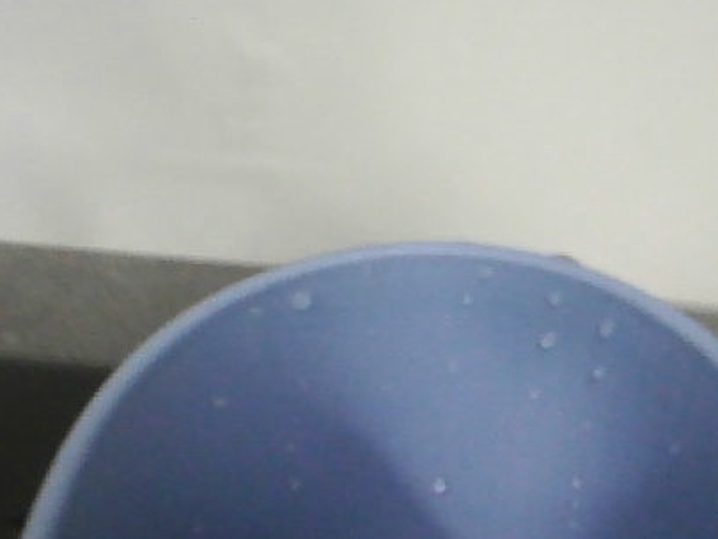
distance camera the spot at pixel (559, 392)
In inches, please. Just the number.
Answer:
4.2
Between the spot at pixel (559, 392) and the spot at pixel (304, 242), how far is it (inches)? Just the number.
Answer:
13.0
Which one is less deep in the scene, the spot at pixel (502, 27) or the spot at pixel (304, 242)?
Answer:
spot at pixel (502, 27)
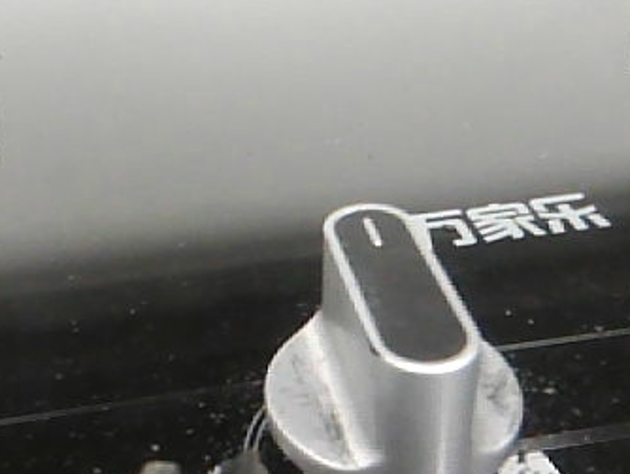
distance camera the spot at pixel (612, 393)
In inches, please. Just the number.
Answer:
7.3
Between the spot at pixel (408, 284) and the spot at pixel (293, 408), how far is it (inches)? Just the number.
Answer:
1.2
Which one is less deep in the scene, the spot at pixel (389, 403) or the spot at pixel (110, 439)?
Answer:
spot at pixel (389, 403)
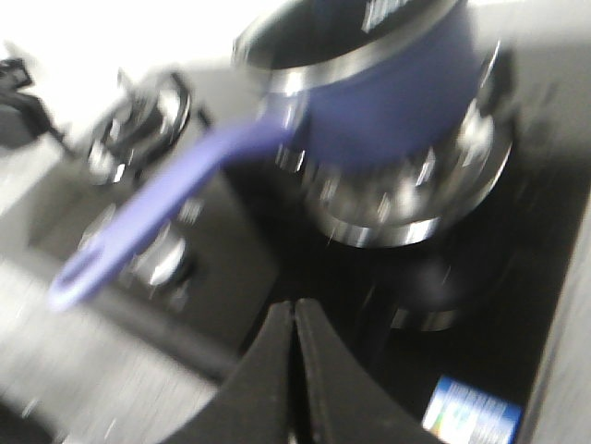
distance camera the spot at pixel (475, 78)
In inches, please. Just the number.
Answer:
12.1
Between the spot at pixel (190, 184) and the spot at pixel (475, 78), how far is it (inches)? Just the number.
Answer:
8.0
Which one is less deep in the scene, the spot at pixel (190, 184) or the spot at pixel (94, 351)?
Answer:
spot at pixel (190, 184)
